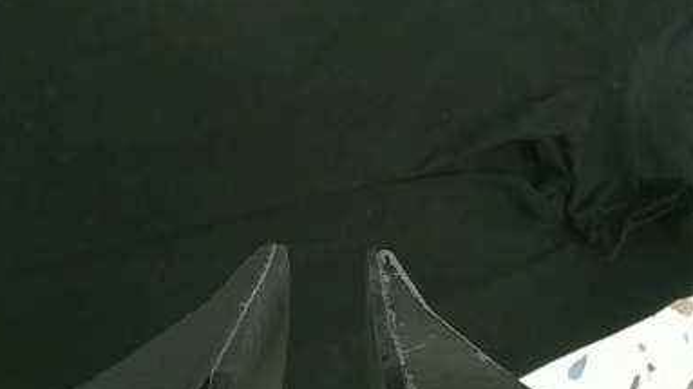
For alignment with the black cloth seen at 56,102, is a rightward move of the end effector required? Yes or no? no
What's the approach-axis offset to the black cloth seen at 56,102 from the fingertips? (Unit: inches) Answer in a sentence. To be level with the black cloth seen at 56,102, the gripper must still advance 3.5 in.
